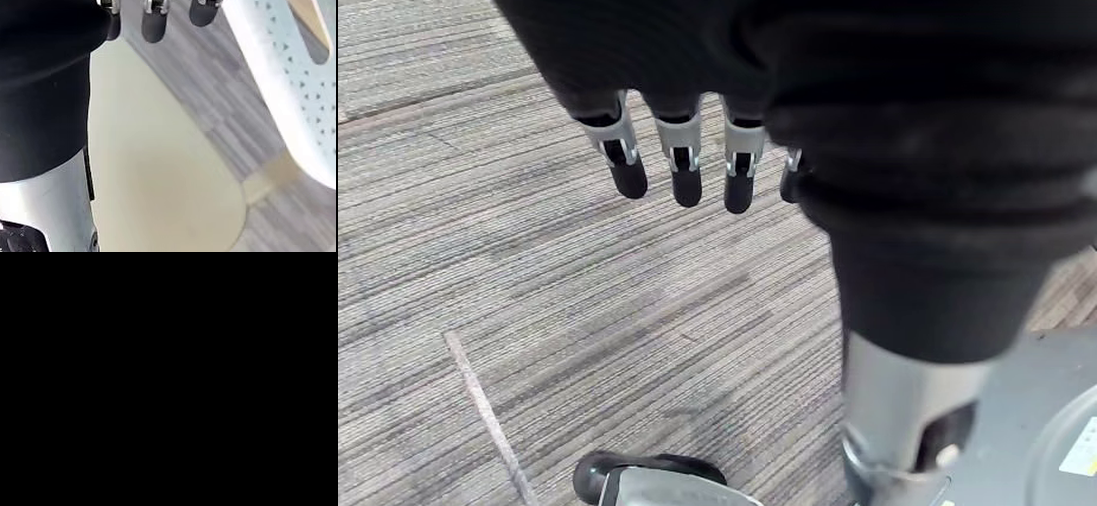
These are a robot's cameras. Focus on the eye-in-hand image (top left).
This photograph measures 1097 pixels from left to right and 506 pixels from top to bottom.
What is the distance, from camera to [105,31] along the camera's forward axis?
0.063 metres

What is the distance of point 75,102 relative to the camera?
63 mm

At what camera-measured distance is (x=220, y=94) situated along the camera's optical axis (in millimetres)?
1247

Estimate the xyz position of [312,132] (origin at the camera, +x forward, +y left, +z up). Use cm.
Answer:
(23.6, -9.6, -0.4)

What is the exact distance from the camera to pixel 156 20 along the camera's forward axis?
0.166 metres

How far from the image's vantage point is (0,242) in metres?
0.071

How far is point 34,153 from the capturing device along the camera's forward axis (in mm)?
61

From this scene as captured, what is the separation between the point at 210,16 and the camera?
0.532ft

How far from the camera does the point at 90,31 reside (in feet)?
0.189

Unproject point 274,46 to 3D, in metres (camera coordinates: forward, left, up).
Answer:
(0.213, -0.067, 0.052)

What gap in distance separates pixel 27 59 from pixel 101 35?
0.018 metres

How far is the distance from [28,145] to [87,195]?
27 millimetres

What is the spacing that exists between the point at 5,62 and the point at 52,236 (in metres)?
0.044

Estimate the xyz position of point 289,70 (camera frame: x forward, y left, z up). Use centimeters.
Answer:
(22.0, -7.7, 3.7)

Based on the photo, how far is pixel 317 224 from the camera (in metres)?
1.377
